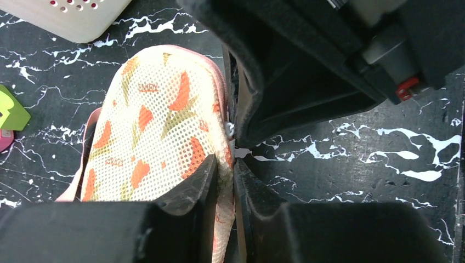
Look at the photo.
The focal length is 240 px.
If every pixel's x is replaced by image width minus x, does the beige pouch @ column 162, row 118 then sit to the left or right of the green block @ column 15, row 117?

left

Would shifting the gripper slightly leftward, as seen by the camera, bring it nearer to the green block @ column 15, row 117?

yes

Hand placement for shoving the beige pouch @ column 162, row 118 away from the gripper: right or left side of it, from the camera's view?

right

